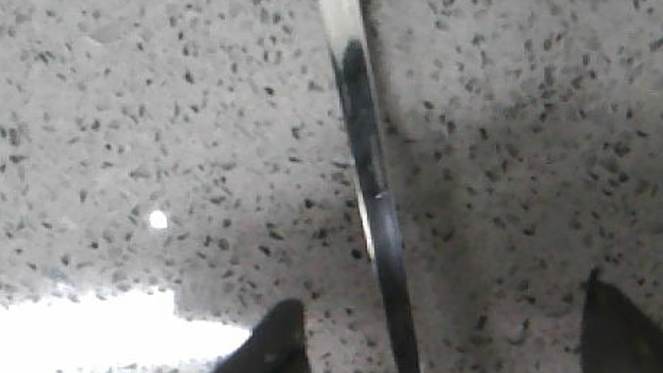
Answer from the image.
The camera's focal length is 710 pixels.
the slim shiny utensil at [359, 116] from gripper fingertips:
2 in
